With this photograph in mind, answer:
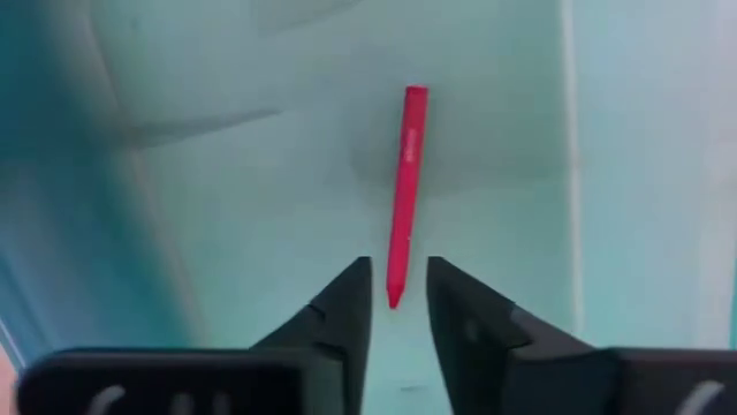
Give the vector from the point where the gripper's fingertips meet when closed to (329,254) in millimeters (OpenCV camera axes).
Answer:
(-28, -1, 50)

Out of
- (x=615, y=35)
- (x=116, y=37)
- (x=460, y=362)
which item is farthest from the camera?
(x=116, y=37)

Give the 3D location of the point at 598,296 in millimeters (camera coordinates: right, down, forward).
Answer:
(92, 35, 151)

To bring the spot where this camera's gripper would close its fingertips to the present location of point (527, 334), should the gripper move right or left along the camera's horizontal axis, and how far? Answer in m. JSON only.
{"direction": "right", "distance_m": 0.017}

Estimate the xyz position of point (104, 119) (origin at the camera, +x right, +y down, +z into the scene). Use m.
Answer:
(-0.113, -0.039, 0.156)

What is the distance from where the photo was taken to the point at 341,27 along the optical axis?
13.0 centimetres

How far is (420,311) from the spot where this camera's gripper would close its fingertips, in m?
0.06

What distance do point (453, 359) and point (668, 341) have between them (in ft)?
0.42

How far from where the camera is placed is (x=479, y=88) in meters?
0.13

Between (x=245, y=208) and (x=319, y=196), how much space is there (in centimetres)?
3.3

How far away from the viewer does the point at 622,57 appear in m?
0.12

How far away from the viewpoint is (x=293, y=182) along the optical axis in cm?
15.2

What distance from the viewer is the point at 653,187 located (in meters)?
0.13

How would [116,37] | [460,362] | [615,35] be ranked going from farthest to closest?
[116,37]
[615,35]
[460,362]

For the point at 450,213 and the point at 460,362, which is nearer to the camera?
the point at 460,362

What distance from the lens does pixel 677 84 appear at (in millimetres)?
123

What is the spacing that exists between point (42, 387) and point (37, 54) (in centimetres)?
16.9

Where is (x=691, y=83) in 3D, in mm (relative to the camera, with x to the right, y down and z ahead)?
(106, -42, 122)

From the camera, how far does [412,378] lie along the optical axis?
176mm

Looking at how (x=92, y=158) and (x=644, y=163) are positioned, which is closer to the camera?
(x=644, y=163)

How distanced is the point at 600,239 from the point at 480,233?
46 mm

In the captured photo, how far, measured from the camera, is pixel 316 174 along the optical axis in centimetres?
14.9

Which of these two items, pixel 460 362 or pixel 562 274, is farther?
pixel 562 274

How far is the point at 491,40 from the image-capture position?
12.5cm

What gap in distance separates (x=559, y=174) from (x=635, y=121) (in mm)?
30

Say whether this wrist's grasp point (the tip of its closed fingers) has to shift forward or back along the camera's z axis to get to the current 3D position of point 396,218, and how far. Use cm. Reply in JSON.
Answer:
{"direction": "forward", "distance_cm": 3.3}

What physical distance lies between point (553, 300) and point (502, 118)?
7.9 cm
